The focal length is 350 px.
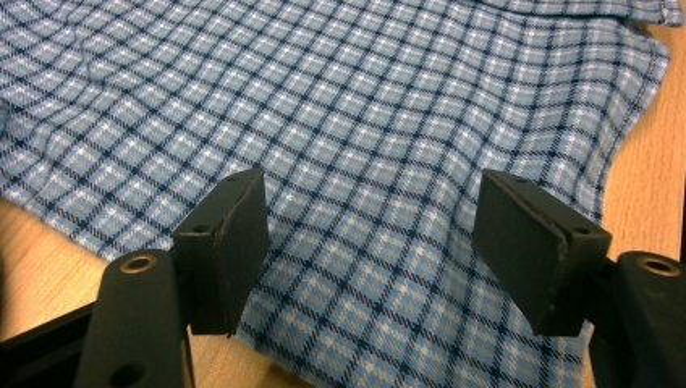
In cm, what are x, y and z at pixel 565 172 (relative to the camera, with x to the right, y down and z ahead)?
(8.5, -0.8, 13.3)

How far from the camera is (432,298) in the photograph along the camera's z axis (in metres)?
0.118

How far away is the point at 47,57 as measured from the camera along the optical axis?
0.164 meters

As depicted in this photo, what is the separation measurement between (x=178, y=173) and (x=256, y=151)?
0.032 m

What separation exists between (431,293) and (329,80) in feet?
0.328

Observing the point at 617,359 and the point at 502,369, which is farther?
the point at 502,369

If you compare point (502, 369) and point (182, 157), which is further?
point (182, 157)

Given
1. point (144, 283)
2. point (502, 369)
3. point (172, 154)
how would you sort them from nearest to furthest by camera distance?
point (144, 283)
point (502, 369)
point (172, 154)

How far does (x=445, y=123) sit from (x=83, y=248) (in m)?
0.149

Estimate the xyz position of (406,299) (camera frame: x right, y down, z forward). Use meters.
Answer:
(0.021, 0.035, 0.117)

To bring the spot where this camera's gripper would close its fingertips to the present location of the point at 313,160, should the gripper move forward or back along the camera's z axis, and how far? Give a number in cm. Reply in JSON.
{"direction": "forward", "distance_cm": 3.1}

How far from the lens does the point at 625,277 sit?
63 millimetres

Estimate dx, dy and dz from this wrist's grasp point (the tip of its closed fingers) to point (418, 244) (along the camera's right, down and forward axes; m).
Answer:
(0.016, 0.016, 0.012)

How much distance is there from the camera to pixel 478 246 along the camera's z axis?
0.333 feet

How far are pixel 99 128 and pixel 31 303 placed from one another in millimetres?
70

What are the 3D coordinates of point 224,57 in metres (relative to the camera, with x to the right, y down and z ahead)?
(-0.055, -0.063, 0.162)

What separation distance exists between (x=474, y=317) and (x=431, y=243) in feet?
0.096

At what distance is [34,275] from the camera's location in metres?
0.128

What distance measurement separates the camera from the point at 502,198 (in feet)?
0.296

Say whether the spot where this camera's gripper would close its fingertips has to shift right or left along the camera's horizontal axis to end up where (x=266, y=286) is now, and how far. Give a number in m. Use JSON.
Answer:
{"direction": "left", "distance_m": 0.035}

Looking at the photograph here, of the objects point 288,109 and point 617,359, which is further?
point 288,109

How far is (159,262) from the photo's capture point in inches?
2.68

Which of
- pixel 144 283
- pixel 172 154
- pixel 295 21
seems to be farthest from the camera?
pixel 295 21

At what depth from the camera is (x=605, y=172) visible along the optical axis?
0.143 metres

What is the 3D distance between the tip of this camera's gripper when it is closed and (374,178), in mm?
28

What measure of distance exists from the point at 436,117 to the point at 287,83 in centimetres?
6.7

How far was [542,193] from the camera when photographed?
0.286 ft
